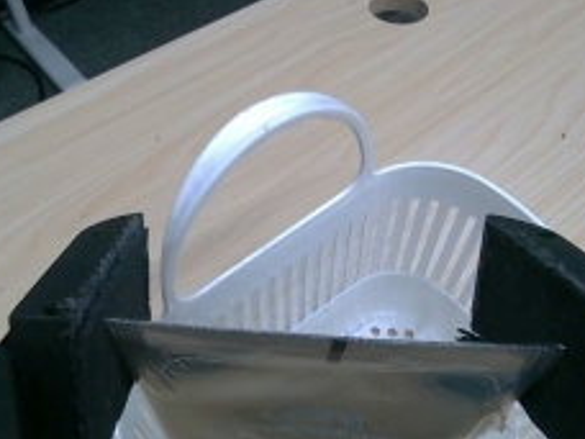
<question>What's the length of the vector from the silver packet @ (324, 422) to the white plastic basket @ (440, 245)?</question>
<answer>18 centimetres</answer>
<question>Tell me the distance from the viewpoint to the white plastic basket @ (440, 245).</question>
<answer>25 centimetres</answer>
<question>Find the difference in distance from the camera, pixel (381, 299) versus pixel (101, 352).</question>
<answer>21 centimetres</answer>
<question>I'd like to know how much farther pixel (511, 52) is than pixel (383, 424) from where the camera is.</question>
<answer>36 centimetres</answer>
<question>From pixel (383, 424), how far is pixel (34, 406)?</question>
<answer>5 centimetres</answer>
